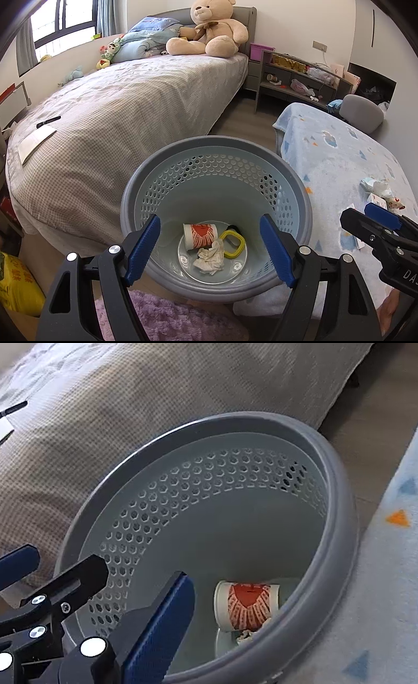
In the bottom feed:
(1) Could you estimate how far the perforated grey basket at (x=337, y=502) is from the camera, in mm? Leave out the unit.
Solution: 207
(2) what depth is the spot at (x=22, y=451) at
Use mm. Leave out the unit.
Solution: 456
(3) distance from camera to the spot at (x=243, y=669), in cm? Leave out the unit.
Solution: 17.3
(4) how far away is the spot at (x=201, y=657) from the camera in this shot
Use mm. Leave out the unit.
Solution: 448
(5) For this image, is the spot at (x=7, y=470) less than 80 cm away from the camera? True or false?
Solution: true
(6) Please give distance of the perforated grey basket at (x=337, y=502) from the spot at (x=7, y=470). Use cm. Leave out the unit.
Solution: 45.0
